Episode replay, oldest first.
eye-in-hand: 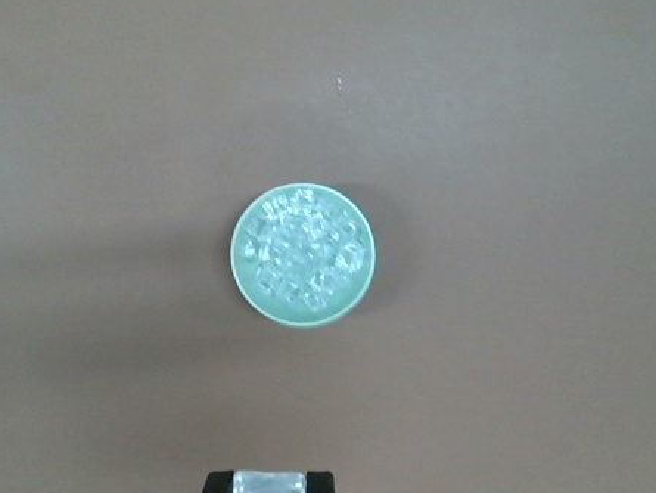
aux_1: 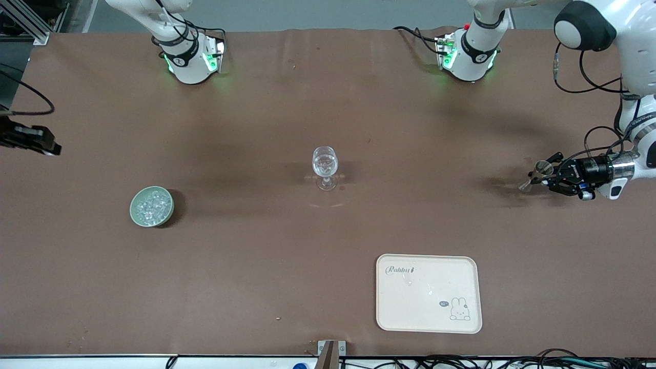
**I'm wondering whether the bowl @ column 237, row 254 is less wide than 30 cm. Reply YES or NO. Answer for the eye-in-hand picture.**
YES

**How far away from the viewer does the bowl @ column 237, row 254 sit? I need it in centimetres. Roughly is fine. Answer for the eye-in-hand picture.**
54

